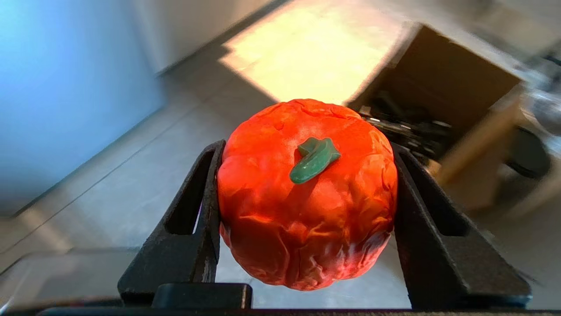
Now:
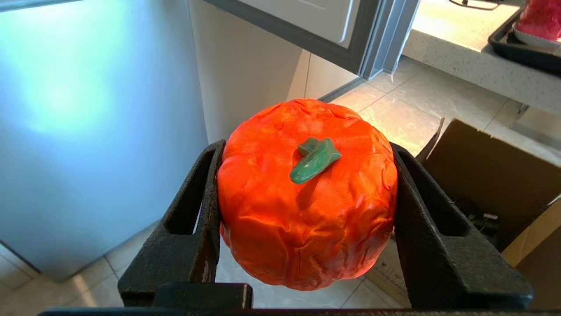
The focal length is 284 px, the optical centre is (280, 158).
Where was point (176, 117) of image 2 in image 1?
[104, 25]
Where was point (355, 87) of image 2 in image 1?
out of view
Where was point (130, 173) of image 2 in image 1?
[60, 96]
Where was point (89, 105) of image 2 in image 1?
out of view
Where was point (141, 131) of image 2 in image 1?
[60, 44]
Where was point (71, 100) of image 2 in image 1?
out of view
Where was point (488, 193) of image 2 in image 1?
[442, 100]
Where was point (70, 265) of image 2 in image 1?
[16, 200]
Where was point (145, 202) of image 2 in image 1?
[88, 128]
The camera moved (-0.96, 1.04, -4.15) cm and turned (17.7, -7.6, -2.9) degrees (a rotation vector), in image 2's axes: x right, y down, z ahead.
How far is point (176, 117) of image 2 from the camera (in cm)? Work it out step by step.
In image 1: (104, 25)
Lens distortion: small
Without the rotation = (104, 25) rotated by (-17.7, 7.6, 2.9) degrees = (169, 120)
Disparity in x = 169 - 176 = -7 px, too small to triangulate
Estimated depth ≈ 87.4 cm
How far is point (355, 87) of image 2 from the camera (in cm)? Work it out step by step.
In image 1: out of view, so can't triangulate
Estimated depth ≈ 189.1 cm
